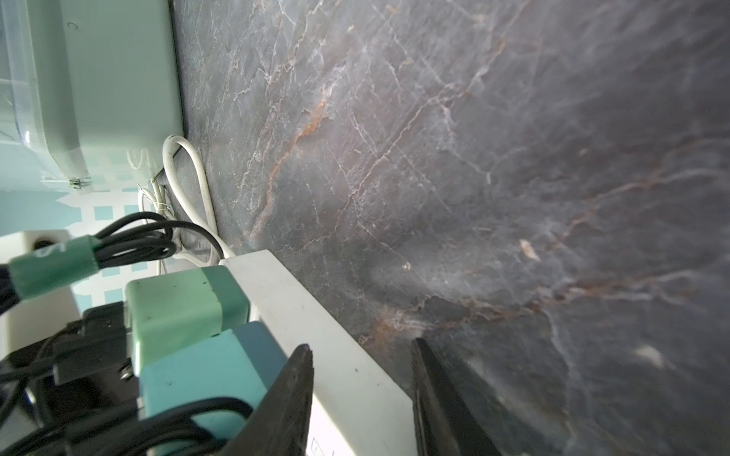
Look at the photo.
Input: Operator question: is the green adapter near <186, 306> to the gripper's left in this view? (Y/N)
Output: Y
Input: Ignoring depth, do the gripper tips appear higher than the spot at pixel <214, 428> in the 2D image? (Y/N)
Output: Y
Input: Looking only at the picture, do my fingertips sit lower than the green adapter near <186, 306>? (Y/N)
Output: Y
